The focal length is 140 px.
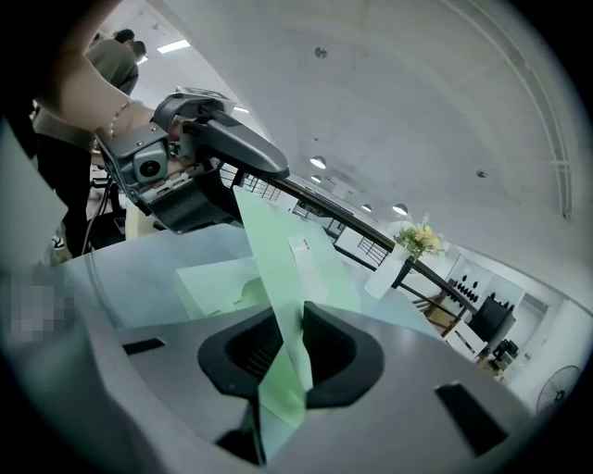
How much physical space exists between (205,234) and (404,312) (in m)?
0.847

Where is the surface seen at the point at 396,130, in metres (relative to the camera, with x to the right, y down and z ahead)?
(2.130, -2.238, 2.216)

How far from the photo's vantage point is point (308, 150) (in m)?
4.735

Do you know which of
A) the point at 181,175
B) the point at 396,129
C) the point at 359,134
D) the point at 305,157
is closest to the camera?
the point at 181,175

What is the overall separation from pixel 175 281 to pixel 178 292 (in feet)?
0.068

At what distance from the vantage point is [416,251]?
1.414 ft

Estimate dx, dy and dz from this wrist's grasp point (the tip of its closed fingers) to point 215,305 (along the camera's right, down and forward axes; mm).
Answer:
(-109, 48, 64)

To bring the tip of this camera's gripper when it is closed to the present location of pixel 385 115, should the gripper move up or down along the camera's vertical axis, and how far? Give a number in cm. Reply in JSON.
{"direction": "up", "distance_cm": 243.5}

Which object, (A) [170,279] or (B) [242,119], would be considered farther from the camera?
(B) [242,119]

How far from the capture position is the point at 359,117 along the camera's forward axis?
245.1cm

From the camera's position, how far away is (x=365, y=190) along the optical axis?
5361mm

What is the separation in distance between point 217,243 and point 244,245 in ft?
0.269

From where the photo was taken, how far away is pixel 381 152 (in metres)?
3.240

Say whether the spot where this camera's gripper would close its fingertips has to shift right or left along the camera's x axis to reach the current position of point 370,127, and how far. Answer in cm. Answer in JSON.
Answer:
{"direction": "right", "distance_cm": 172.0}

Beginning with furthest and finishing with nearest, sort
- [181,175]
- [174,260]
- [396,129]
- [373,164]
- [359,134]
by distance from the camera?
[373,164] > [359,134] > [396,129] > [174,260] > [181,175]

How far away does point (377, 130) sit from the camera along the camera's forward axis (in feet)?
8.451

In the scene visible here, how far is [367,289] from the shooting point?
1.762 ft

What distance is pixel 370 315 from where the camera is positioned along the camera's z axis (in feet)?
1.198

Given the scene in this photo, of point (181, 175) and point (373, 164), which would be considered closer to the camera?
point (181, 175)

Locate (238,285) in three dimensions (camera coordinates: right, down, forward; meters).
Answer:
(-0.099, 0.087, 0.219)

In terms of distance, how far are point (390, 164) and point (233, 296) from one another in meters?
4.881

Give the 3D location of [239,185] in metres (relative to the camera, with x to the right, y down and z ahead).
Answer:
(-0.393, -0.332, 0.891)

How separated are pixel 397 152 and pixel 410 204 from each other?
92.65 inches

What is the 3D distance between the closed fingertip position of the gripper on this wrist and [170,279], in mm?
197

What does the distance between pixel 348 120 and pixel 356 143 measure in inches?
35.29

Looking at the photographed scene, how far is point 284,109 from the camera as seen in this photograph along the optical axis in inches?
112.91

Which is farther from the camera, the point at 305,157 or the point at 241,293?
the point at 305,157
